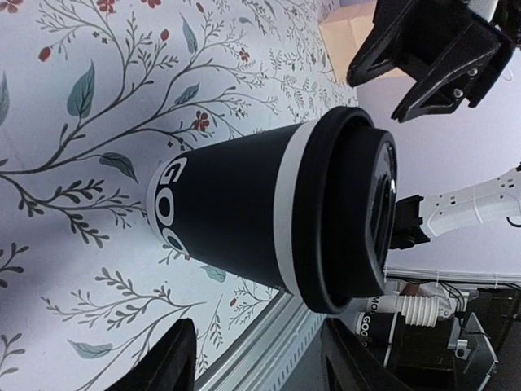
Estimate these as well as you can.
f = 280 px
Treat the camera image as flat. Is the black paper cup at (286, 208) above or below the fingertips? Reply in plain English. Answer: In the camera image, the black paper cup at (286, 208) is above the fingertips.
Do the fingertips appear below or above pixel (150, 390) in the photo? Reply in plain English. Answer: In the photo, the fingertips are above pixel (150, 390).
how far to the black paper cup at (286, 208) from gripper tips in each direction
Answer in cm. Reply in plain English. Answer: You'd move 0.9 centimetres to the right, 4.5 centimetres up and 1.5 centimetres forward.
